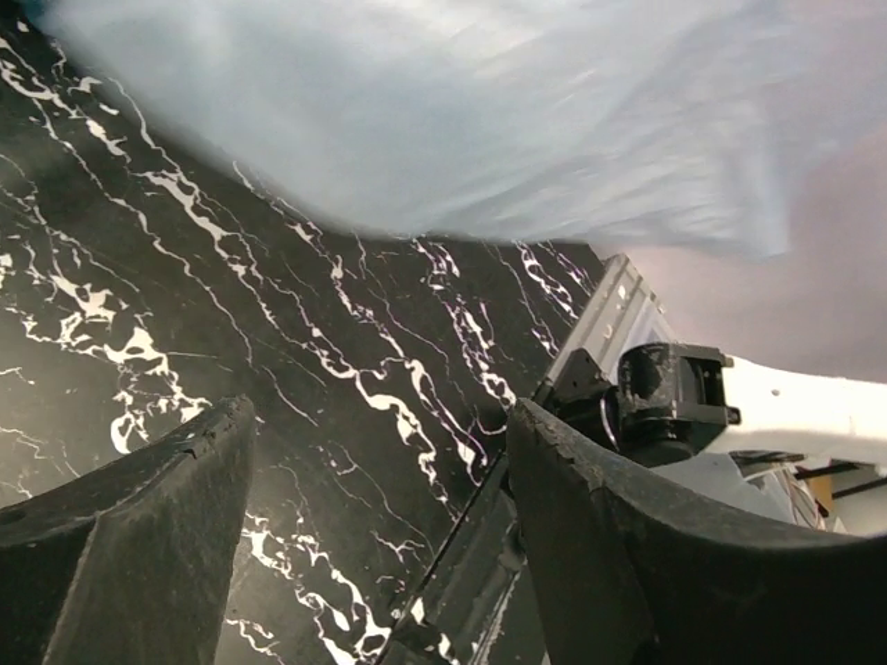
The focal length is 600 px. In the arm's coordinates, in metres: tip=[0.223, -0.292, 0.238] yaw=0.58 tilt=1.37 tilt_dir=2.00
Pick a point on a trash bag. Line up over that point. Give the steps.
Trash bag: at (617, 123)
Spot straight below the gripper: (122, 518)
Offset right in the picture ≈ 0.115 m
Offset up in the picture ≈ 0.150 m
Picture right, in the arm's axes = (cos(yaw), sin(yaw)) = (cos(0.58), sin(0.58)) = (0.836, 0.548)
Picture up, in the arm's axes = (-sin(yaw), cos(yaw)) = (-0.548, 0.836)
Move = offset right × picture right + offset up × picture up = 0.115 × (0.836, 0.548) + 0.150 × (-0.548, 0.836) = (0.014, 0.188) m
New position = tip + move = (0.223, -0.292) + (0.014, 0.188) = (0.237, -0.104) m
Length of the move = √(0.014² + 0.188²) = 0.189 m
Lined up already (within 0.02 m)? 0.189 ≥ 0.02, so no
